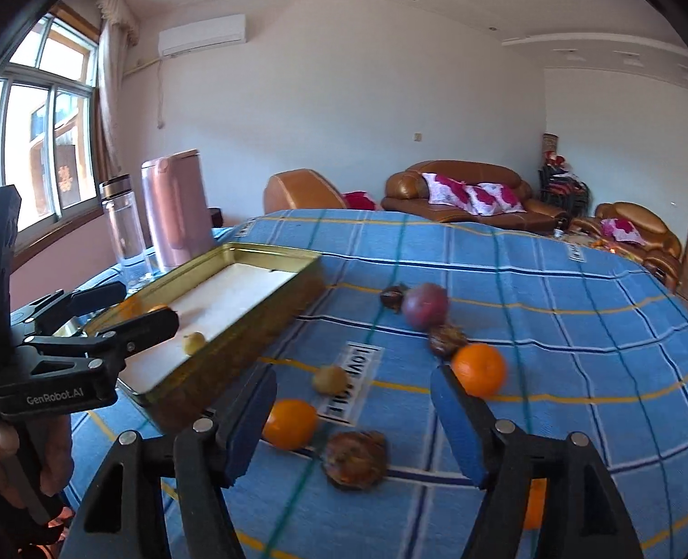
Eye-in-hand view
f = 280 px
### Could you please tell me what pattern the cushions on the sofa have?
The cushions have a blotchy magenta and white pattern.

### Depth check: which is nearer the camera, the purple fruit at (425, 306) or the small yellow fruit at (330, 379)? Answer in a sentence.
That's the small yellow fruit.

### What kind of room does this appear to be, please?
It appears to be a living room with brown sofas, a window and a wall-mounted air conditioner.

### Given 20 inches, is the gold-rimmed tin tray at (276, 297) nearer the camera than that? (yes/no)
Yes

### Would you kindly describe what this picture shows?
Black gripper jaws reach over a cloth-covered surface holding oranges, a round purple item, dark brown chestnut-like items and a gold-rimmed tin tray, with brown sofas in the room behind.

